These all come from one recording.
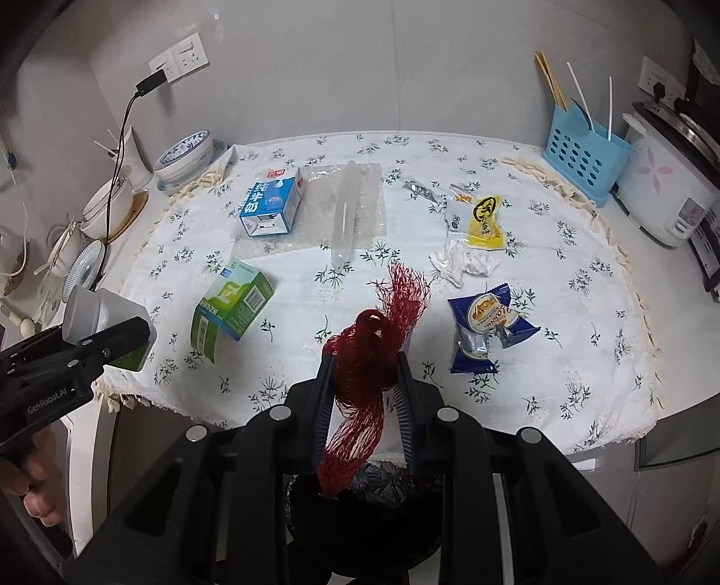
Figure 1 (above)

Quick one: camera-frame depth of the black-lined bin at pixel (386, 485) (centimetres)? 56.3 cm
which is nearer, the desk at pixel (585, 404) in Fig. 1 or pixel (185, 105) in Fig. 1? the desk at pixel (585, 404) in Fig. 1
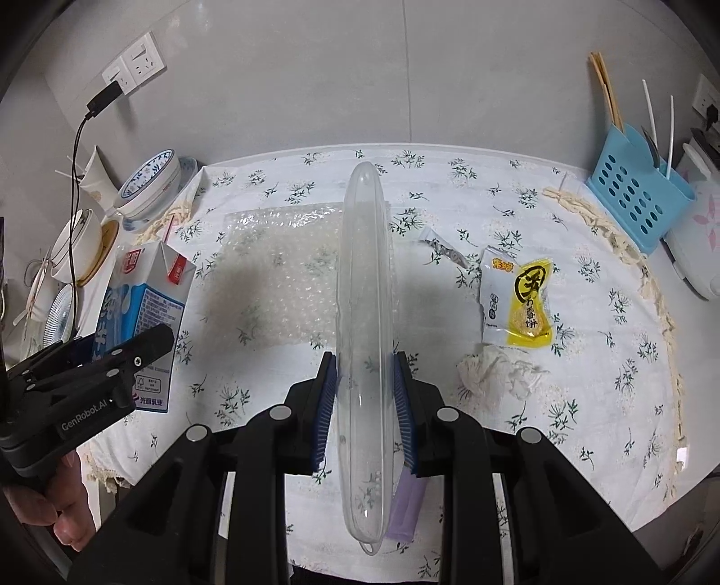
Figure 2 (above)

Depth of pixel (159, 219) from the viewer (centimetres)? 36.0 cm
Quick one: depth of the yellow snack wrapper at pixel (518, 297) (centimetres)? 25.2 cm
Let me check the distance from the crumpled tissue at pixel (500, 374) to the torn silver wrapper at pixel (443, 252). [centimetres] 14.6 cm
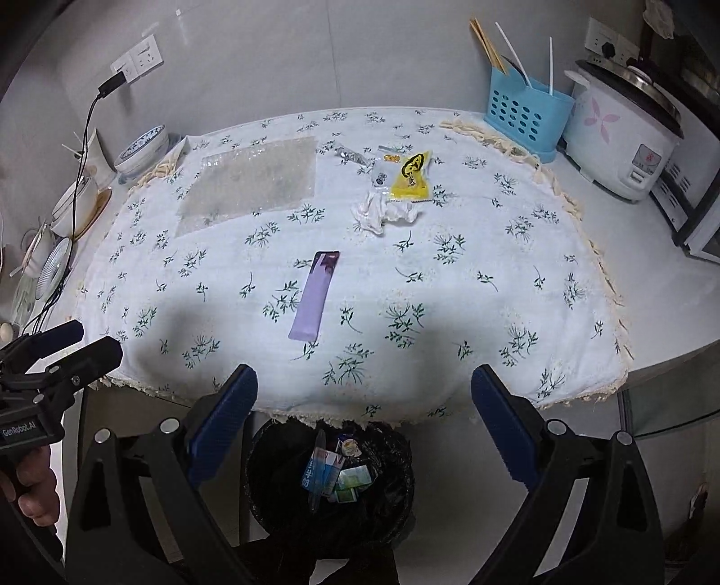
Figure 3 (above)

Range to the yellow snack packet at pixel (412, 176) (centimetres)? 33.6 cm
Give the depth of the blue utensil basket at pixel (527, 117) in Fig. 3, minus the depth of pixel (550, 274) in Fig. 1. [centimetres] 5.1 cm
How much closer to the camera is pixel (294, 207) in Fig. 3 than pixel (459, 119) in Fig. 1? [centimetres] 11.5 cm
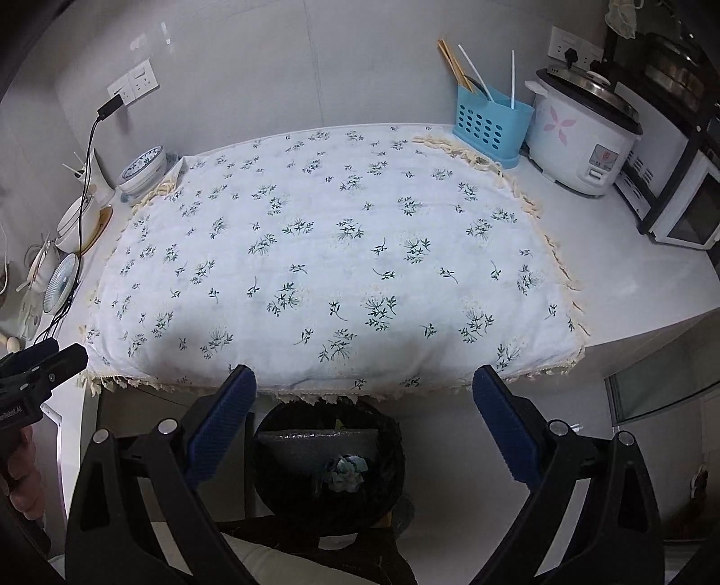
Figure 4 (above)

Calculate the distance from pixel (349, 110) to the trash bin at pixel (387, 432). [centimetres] 66.8 cm
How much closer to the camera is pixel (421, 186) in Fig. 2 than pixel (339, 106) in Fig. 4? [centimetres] 17.9 cm
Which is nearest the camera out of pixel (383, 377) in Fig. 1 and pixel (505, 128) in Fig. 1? pixel (383, 377) in Fig. 1
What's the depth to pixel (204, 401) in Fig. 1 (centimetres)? 25.6 cm
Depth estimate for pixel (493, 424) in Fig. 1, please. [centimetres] 21.8 cm
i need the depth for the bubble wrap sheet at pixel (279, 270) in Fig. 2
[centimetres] 30.5 cm
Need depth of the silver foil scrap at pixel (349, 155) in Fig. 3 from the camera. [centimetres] 39.2 cm
